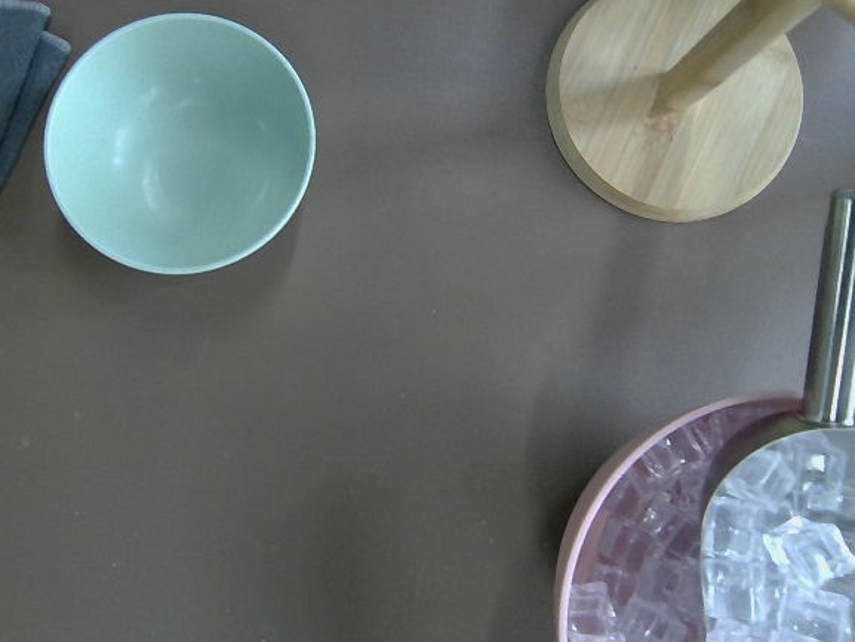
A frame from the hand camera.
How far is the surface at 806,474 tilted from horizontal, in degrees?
15°.
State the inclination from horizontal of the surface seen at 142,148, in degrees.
28°.
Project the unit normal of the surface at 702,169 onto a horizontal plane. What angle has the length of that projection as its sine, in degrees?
1°.
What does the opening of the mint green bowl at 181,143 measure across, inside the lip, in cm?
12.5 cm.
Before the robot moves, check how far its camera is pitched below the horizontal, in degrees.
85°.
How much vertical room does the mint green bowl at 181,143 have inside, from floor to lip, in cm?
5.1 cm.
